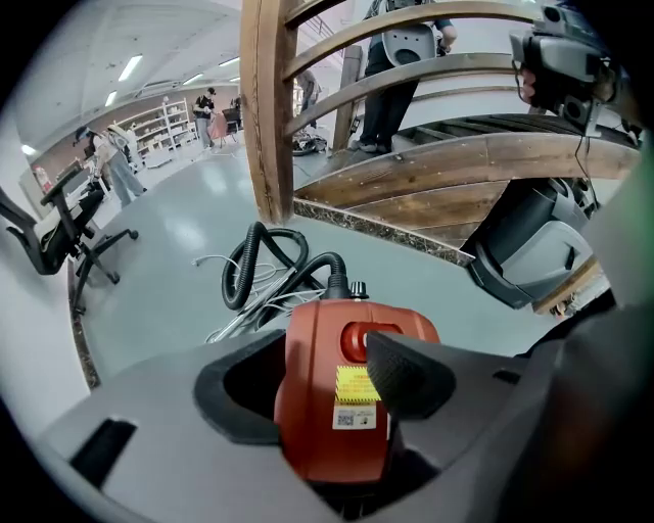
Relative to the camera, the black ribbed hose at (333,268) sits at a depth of 0.366 metres.
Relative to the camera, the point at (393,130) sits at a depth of 0.878 metres.
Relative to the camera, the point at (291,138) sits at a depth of 0.564 metres.
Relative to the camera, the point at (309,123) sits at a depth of 0.471 metres.
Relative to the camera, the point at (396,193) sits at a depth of 0.646 metres.
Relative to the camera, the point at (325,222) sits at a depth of 0.897 metres.
